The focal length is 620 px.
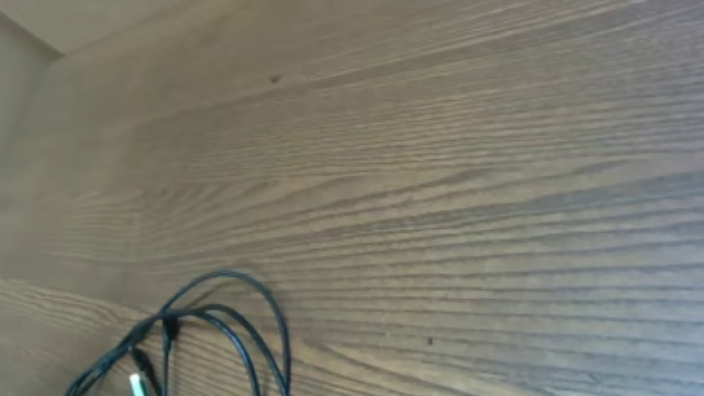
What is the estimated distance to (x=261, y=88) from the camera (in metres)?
0.567

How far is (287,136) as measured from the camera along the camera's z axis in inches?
20.20

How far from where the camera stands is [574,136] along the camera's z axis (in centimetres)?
36.3

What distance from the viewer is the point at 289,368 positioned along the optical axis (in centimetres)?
40.4

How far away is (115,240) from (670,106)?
19.25 inches

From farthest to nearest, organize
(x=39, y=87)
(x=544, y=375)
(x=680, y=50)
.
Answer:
1. (x=39, y=87)
2. (x=680, y=50)
3. (x=544, y=375)

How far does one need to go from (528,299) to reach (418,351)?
66mm

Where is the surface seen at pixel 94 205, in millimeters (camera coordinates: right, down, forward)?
(-292, 8, 670)

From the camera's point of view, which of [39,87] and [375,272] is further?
[39,87]

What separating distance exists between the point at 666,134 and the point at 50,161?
74.1cm

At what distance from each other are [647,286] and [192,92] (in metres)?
0.478

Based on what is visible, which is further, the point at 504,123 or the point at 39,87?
the point at 39,87

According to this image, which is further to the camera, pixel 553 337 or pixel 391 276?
pixel 391 276

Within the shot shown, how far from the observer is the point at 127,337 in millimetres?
515

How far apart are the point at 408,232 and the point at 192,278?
20.5 cm

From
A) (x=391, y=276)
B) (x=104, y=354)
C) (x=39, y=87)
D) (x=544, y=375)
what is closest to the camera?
(x=544, y=375)

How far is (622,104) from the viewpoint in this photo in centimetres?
35.6

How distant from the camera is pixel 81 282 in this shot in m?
0.615

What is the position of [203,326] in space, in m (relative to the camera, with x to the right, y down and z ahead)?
(-0.116, 0.100, 0.472)

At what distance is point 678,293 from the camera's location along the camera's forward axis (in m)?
0.299

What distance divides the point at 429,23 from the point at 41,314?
50.5 cm

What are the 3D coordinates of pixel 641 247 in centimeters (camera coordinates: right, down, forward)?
(13.3, 2.4, 31.6)

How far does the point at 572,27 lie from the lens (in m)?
0.395
